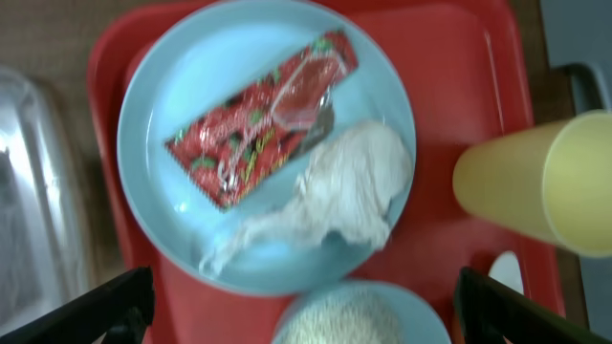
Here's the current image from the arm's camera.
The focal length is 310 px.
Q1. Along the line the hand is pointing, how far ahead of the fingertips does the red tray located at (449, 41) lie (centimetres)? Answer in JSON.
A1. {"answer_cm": 18.6}

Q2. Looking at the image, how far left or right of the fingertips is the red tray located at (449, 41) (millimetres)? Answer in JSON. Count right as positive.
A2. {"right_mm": 110}

